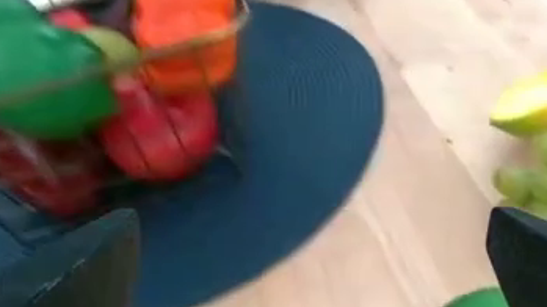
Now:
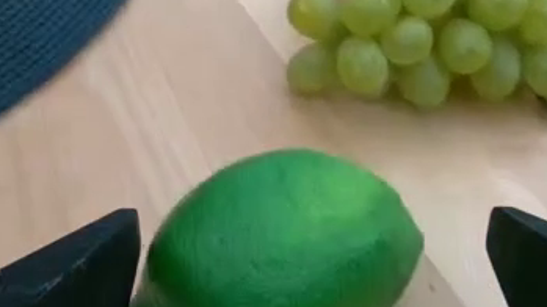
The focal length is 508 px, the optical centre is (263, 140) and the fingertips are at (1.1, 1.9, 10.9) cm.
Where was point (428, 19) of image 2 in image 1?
out of view
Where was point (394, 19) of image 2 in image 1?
out of view
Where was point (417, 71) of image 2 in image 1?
out of view
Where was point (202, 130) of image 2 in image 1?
[437, 258]
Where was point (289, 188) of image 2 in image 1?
out of view
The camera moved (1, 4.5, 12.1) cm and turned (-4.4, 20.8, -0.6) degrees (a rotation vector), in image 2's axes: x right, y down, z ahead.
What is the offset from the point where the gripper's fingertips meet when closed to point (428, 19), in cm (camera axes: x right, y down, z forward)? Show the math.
In image 1: out of view, so can't triangulate
Estimated depth ≈ 16.6 cm
Right of the camera = (x - centre x) * depth / focal length = (428 - 263) * 16.6 / 508 = 5.4 cm
Down from the camera = (y - centre y) * depth / focal length = (19 - 140) * 16.6 / 508 = -4.0 cm
Offset = (right, down, depth) - fingertips = (5.4, -4.0, 16.6) - (1.1, 1.9, 10.9) = (4.3, -5.9, 5.7) cm
Between the fingers? no
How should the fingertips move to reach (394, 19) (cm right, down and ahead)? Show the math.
In image 1: out of view, so can't triangulate
Estimated depth ≈ 16.4 cm
Right of the camera = (x - centre x) * depth / focal length = (394 - 263) * 16.4 / 508 = 4.2 cm
Down from the camera = (y - centre y) * depth / focal length = (19 - 140) * 16.4 / 508 = -3.9 cm
Offset = (right, down, depth) - fingertips = (4.2, -3.9, 16.4) - (1.1, 1.9, 10.9) = (3.1, -5.8, 5.5) cm
Between the fingers? no
